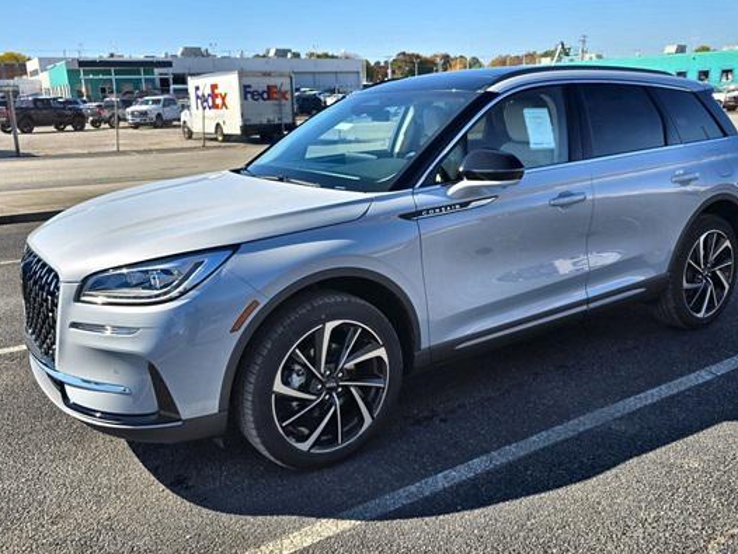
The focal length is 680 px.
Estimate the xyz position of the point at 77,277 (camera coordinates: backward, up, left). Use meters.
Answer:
(-2.83, 0.00, 1.19)

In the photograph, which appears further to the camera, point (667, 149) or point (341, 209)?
point (667, 149)

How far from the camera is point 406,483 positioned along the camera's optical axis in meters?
3.05

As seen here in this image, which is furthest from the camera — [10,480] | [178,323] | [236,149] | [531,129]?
[236,149]

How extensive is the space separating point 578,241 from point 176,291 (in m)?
2.33

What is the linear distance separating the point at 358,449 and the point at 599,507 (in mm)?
1119

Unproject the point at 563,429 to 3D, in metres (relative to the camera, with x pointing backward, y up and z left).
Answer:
(-3.49, -0.78, -1.00)

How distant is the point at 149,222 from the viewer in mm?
3119

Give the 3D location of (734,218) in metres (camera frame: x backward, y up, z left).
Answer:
(-4.98, 0.44, -2.72)

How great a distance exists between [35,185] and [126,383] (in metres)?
13.4

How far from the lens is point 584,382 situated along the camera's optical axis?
4.05m

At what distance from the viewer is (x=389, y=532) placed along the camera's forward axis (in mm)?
2721

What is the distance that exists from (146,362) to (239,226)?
0.67 metres

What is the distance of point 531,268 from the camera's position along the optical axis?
371 cm

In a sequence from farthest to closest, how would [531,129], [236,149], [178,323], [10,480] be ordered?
[236,149]
[531,129]
[10,480]
[178,323]

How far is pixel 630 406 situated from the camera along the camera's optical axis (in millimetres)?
3718

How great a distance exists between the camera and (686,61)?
71.8 m

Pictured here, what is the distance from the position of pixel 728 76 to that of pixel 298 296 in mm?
77436

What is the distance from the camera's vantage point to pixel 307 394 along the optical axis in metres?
3.07

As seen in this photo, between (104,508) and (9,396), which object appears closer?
(104,508)

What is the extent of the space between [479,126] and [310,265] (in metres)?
1.32

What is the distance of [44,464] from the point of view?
3.30 m

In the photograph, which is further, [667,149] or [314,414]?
[667,149]
